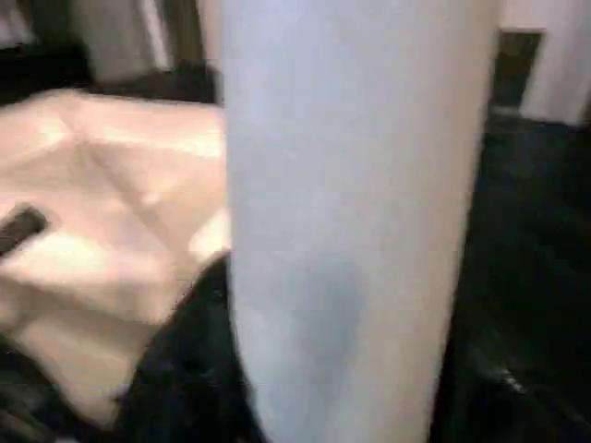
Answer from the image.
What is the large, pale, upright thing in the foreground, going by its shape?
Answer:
A white cylinder or tube
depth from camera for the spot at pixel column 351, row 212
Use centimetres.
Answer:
5.9 centimeters
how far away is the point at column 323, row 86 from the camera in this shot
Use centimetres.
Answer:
5.3 centimeters
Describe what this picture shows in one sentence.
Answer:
A blurry close-up of a pale cylindrical object standing in front of a cream-coloured, angular item and dark surroundings.
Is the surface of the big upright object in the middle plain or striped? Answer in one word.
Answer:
Plain
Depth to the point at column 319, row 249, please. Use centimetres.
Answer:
6.1 centimeters
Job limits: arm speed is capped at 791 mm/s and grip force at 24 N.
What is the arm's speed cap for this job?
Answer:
791 mm/s
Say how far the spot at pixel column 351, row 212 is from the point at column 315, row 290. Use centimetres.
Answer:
1.6 centimeters
